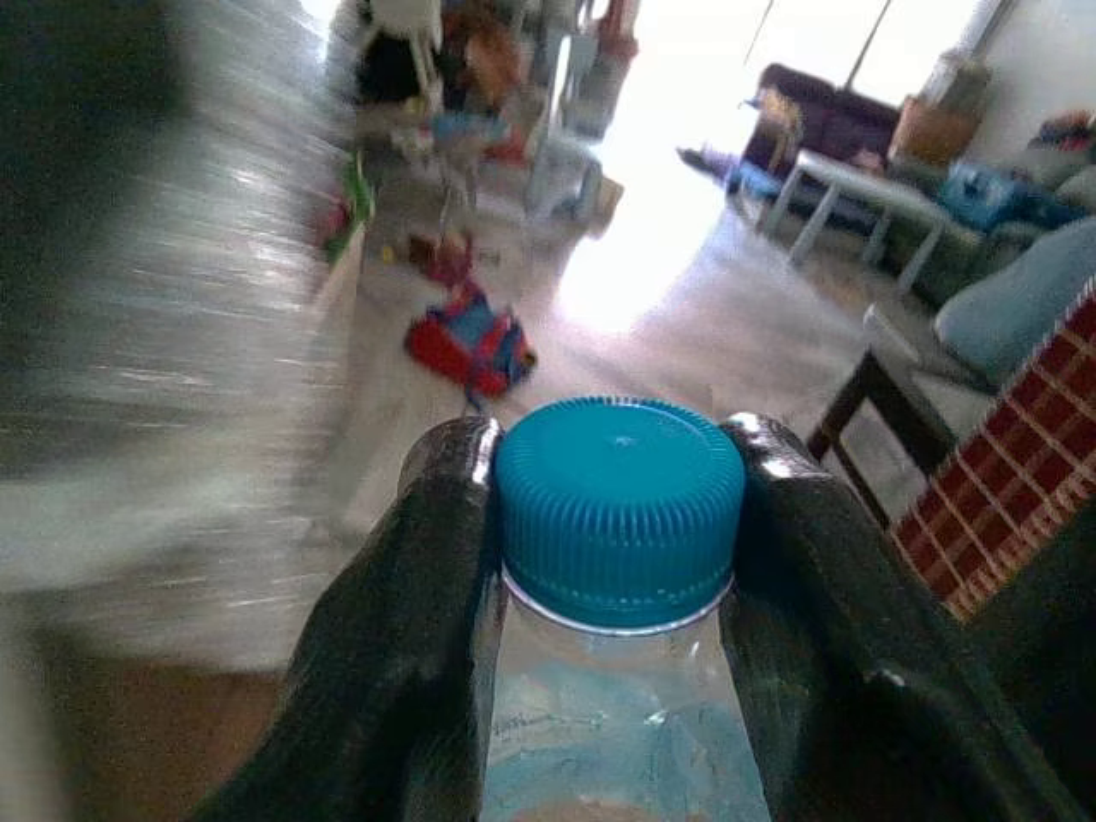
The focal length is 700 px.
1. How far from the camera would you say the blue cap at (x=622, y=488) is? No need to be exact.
It's 7 cm away.
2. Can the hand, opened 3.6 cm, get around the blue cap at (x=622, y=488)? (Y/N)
Y
